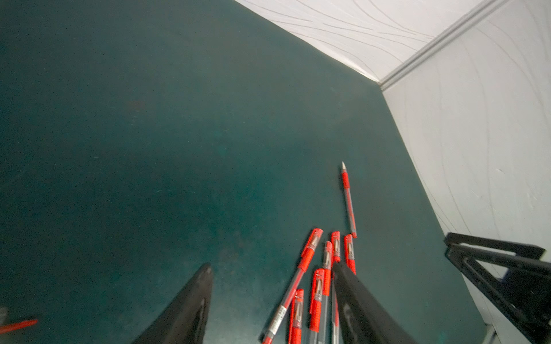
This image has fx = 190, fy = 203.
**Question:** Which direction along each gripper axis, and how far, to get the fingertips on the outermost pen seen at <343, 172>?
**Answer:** Right: 13.5 cm, down: 8.9 cm, forward: 26.1 cm.

